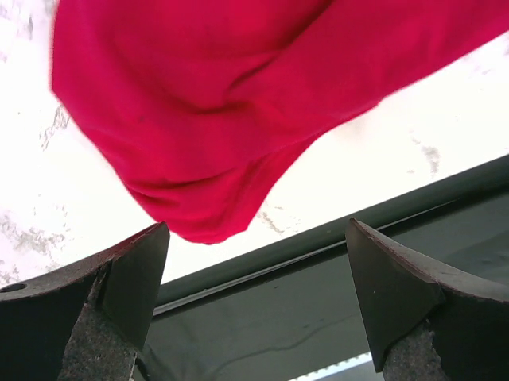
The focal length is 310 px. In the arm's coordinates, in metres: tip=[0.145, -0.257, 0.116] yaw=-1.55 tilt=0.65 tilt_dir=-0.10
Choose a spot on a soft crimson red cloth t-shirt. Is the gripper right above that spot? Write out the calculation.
Soft crimson red cloth t-shirt: pixel (200, 97)
Where the gripper would land: (245, 187)
Gap right in the image ≈ -0.031 m
Gap up in the image ≈ 0.067 m
Image right, in the arm's axes = (cos(yaw), sin(yaw)) = (cos(-1.55), sin(-1.55)) = (0.021, -1.000)
Image up, in the arm's axes = (-sin(yaw), cos(yaw)) = (1.000, 0.021)
Move = gap right * image right + gap up * image up = -0.031 * (0.021, -1.000) + 0.067 * (1.000, 0.021) = (0.066, 0.032) m
Goal = tip + move = (0.145, -0.257) + (0.066, 0.032) = (0.211, -0.225) m
Distance to move = sqrt(0.066^2 + 0.032^2) = 0.073 m
Lined up (within 0.02 m)? 0.073 >= 0.02, so no
